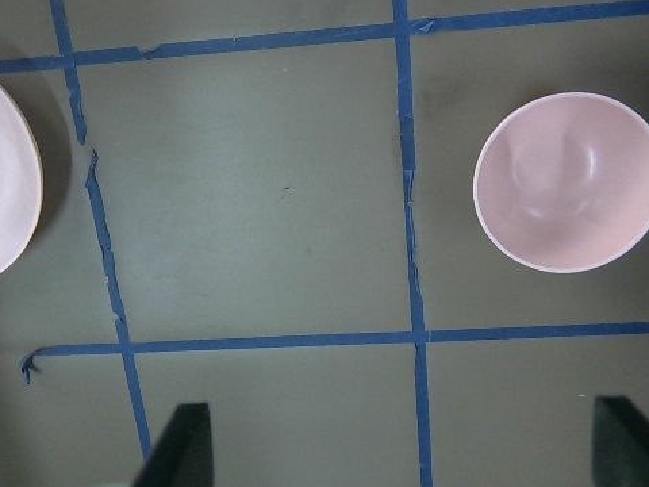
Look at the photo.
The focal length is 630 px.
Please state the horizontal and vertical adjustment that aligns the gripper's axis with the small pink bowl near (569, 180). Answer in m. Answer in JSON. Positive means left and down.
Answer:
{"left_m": -0.140, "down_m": -0.034}
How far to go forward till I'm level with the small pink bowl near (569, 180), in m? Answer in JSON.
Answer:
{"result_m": 0.292}
